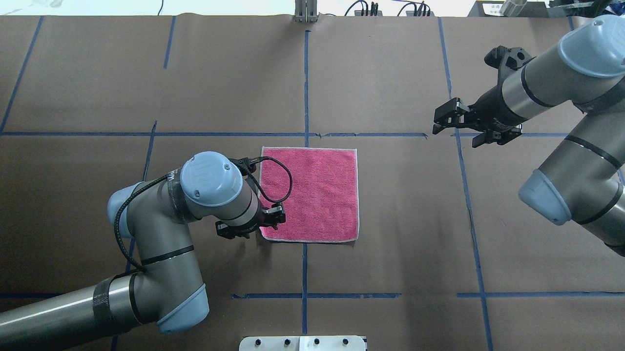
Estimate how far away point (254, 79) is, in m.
0.957
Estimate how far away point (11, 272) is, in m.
0.764
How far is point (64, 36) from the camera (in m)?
1.004
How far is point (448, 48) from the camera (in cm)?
99.4
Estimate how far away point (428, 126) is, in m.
0.910
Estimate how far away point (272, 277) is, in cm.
76.7
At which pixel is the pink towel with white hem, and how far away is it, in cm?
(321, 204), 82.9 cm
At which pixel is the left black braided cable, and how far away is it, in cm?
(127, 260), 78.1 cm
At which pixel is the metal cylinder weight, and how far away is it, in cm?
(510, 8), 107.9 cm
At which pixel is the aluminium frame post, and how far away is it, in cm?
(305, 10), 98.9 cm
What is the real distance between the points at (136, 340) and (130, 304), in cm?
32.6
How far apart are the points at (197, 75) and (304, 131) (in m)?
0.352
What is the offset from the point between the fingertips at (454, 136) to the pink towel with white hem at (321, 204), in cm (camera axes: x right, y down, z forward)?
-27.1, 15.2, 12.4
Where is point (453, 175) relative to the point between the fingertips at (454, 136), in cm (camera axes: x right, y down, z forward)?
6.2, 8.1, 15.4
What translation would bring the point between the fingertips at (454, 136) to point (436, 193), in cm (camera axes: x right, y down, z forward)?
1.5, 12.4, 14.2
